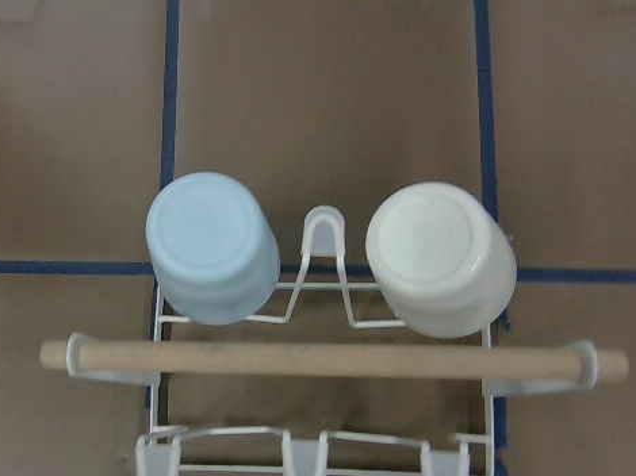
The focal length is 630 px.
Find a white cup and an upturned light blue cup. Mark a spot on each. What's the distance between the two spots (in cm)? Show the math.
White cup: pixel (440, 260), depth ≈ 29.5 cm
Upturned light blue cup: pixel (209, 245), depth ≈ 30.3 cm
Offset in the image plane ≈ 10.9 cm
Depth offset = 30.3 − 29.5 = 0.8 cm
Distance = √(offset in the image plane² + depth offset²) = √(10.9² + 0.8²) = 10.9 cm
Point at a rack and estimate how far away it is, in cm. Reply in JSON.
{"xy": [321, 471], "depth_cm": 27.9}
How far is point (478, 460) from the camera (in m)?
0.419
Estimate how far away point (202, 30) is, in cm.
49.8
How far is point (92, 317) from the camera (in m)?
0.469
